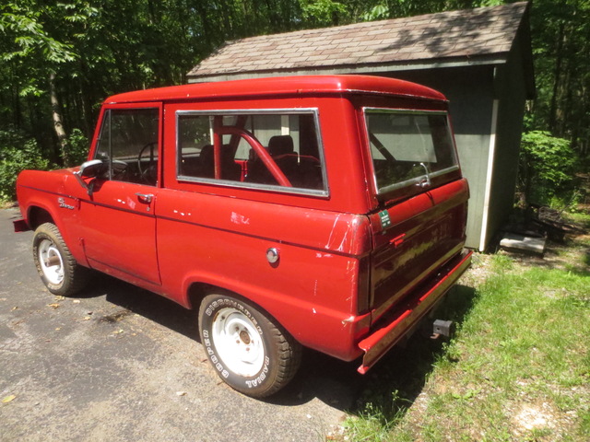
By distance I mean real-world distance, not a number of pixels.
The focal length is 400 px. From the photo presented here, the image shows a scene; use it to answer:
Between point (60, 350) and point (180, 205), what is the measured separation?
1852 mm

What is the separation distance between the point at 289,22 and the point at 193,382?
68.0 ft

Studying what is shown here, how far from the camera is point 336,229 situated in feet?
6.89

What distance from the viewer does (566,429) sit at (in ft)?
8.08

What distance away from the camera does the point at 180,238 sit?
9.22ft

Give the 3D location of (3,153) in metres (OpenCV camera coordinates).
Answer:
(-7.26, -1.69, 9.98)

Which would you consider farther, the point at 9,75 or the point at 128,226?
the point at 9,75

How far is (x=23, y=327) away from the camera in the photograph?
386cm

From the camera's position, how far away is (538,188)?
9.85 metres

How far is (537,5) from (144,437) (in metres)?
12.9

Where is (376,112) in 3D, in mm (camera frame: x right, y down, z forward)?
(481, -639, 2363)

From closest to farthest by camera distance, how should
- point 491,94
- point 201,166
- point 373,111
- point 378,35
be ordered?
point 373,111, point 201,166, point 491,94, point 378,35

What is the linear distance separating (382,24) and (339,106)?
6262 mm

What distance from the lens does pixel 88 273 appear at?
4324mm

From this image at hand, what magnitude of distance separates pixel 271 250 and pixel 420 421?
1.48 meters

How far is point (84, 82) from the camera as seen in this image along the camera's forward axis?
46.1 feet

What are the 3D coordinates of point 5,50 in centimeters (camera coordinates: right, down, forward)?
(-571, -337, 790)

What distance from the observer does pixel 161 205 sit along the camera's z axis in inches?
114

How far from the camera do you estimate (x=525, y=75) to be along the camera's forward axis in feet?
26.6

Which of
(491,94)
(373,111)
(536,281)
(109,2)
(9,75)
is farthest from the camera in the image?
(9,75)

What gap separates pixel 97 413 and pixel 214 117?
2.14 meters

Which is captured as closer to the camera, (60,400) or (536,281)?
(60,400)

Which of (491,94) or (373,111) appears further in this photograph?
(491,94)
